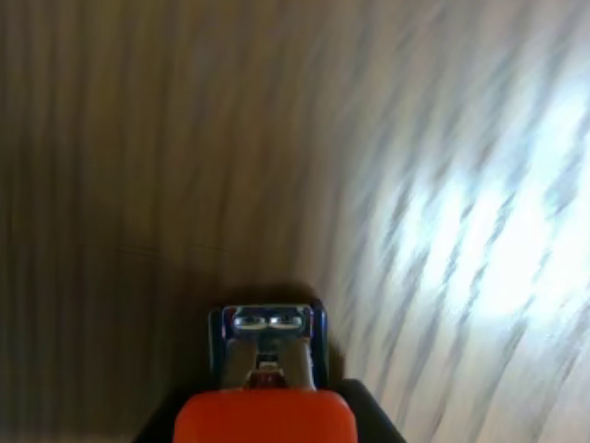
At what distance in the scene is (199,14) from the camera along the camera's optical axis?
7.4cm

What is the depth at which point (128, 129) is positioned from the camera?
0.079 metres

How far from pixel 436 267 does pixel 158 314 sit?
0.046 meters

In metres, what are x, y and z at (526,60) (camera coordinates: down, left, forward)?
(-0.023, -0.033, 0.079)

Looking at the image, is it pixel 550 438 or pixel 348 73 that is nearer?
pixel 348 73

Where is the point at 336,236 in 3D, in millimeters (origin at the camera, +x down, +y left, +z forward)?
(2, -6, 87)

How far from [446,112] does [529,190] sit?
1.9cm

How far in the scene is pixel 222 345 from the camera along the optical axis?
8.7cm

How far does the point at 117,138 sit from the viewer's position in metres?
0.079

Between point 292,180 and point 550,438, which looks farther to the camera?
point 550,438

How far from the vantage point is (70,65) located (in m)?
0.075

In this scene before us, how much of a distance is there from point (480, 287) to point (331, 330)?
1.01 inches

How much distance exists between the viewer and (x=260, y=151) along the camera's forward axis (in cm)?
8.1

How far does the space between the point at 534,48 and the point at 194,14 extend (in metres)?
0.048

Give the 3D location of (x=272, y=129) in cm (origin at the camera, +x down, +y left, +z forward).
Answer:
(-1.3, 0.3, 8.0)

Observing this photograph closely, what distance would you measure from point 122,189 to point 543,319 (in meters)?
0.073

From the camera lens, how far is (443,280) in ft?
0.299

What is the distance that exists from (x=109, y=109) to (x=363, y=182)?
3.9 cm

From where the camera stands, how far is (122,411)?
0.316ft

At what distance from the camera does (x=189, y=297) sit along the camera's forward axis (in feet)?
0.292

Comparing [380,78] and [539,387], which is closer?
[380,78]
